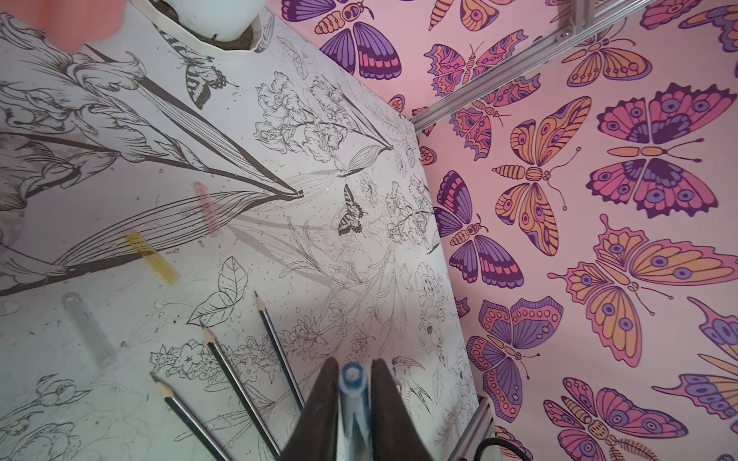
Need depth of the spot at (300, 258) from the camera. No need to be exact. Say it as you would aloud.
Thirty-two centimetres.
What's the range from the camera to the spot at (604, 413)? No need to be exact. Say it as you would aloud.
Fifty-two centimetres.
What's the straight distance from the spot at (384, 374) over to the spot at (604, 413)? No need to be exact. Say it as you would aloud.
Seventy-three centimetres.
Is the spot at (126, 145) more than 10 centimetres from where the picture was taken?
Yes.
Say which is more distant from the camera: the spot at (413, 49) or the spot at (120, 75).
The spot at (413, 49).
